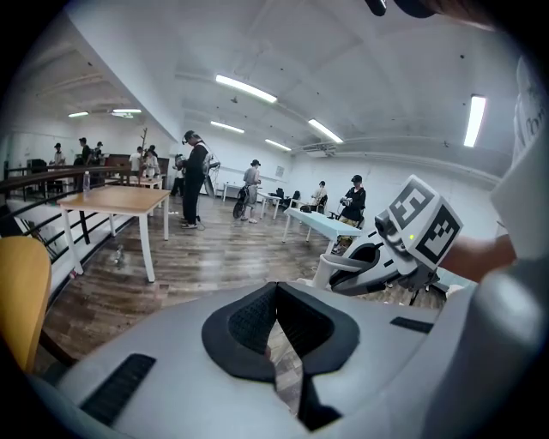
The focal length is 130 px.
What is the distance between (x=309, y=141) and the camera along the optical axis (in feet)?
15.670

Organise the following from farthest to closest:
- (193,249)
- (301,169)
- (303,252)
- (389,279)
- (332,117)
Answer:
(301,169) > (332,117) > (303,252) > (193,249) > (389,279)

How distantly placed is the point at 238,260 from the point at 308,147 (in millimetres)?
4956

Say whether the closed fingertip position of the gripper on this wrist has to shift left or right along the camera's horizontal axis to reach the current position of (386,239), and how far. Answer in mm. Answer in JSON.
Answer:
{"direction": "right", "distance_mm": 149}

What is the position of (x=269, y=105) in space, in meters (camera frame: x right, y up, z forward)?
(-0.156, 3.205, 2.945)

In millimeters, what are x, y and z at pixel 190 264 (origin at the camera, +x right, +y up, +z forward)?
(-1021, -551, 1362)

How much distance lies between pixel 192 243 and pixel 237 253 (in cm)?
72.6

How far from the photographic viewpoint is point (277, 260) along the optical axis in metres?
2.011

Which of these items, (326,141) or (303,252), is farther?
(326,141)

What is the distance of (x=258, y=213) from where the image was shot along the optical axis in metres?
4.608

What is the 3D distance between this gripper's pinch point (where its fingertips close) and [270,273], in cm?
167.1

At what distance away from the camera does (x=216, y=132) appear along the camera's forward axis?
470.6 cm

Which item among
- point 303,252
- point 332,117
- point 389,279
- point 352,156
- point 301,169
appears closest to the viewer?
point 389,279

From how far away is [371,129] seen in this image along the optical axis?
109.18 inches

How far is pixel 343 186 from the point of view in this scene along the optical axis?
165.10 inches

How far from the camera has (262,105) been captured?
10.344 feet

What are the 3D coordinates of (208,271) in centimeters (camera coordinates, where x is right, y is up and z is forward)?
(-78.5, -61.2, 135.6)

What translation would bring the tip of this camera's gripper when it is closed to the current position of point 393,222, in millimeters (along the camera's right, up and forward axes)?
(141, 49, 21)

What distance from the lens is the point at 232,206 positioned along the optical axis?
15.633 ft

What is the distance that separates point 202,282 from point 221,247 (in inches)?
31.41

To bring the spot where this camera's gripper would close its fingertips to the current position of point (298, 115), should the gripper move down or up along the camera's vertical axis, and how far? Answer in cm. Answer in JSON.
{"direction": "up", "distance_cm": 316.4}

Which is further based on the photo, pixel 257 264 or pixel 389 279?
pixel 257 264

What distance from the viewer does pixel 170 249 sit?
148.4cm

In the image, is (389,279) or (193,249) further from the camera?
(193,249)

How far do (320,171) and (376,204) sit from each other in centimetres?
271.1

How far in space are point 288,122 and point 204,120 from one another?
134.89 inches

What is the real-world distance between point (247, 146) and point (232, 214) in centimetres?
363.4
